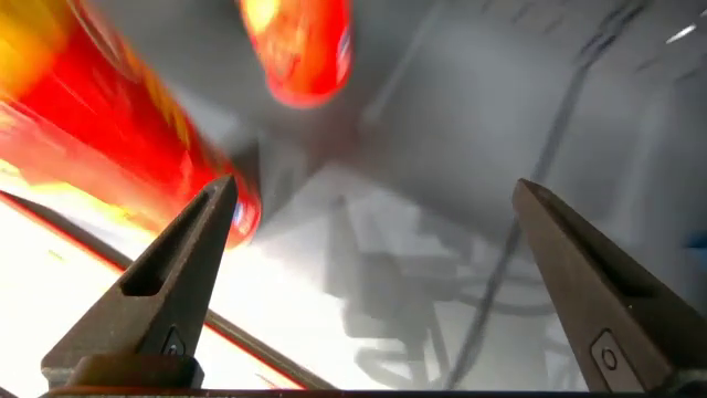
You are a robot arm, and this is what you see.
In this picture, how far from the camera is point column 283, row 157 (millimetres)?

273 millimetres

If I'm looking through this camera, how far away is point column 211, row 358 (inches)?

9.0 inches

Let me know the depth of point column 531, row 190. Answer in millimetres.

108 millimetres

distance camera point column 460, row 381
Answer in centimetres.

21.4 centimetres

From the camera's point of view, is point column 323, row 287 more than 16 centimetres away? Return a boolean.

True

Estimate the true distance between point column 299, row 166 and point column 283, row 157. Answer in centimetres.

1.5 centimetres

